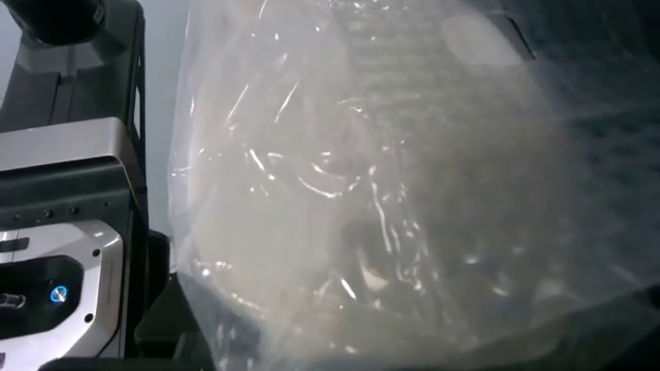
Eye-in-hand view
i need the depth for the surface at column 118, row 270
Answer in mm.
335 mm
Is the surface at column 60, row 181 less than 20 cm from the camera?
no
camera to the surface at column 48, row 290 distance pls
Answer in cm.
32.6 cm
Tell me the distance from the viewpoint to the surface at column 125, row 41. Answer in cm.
43.6 cm
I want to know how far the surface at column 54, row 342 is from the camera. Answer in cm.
29.9 cm
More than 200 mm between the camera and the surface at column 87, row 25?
yes
